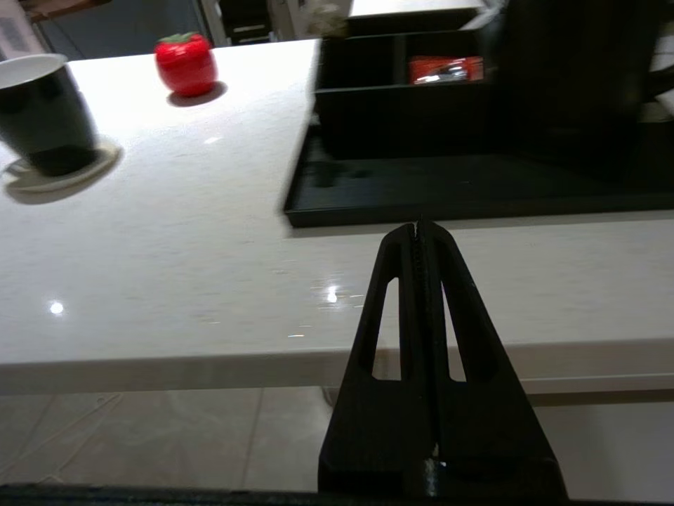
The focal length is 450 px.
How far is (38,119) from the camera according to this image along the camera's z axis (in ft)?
1.473

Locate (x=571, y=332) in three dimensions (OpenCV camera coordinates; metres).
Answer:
(0.142, 0.048, 0.263)

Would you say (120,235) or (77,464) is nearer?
(120,235)

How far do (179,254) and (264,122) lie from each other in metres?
0.195

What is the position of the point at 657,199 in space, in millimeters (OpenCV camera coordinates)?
(240, -40, 319)

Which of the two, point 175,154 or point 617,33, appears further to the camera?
point 175,154

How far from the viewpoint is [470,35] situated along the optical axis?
17.08 inches

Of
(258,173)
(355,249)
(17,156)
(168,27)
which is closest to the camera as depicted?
(355,249)

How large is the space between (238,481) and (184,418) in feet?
0.789

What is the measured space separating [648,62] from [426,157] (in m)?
0.191

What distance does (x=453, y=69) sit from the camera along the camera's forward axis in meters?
0.436

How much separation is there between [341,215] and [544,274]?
0.508ft

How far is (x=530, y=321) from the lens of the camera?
0.272 meters

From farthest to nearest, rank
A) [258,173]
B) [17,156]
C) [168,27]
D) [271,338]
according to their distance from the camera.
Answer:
[168,27] → [17,156] → [258,173] → [271,338]

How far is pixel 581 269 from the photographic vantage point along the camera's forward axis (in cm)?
29.6

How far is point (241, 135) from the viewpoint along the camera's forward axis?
47.3 centimetres

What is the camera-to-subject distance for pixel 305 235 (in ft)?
1.171

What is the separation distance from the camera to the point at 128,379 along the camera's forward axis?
0.308 meters

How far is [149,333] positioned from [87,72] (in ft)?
1.687

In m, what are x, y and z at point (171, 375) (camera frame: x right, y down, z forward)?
(-0.105, 0.079, 0.304)

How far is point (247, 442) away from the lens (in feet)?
3.790

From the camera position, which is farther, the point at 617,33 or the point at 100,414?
the point at 100,414

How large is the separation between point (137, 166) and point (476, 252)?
32.8 cm
